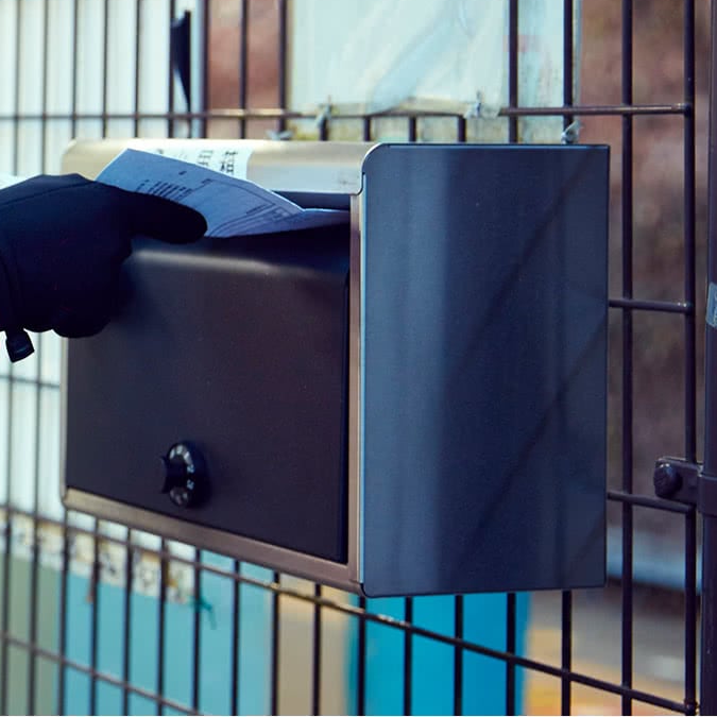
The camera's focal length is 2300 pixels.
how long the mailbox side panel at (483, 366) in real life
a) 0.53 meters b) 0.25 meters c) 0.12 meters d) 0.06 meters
b)
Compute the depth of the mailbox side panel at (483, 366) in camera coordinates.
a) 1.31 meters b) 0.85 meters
a)
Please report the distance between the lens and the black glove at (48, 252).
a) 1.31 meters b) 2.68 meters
a)
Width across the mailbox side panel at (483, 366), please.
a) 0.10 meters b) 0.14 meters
b)
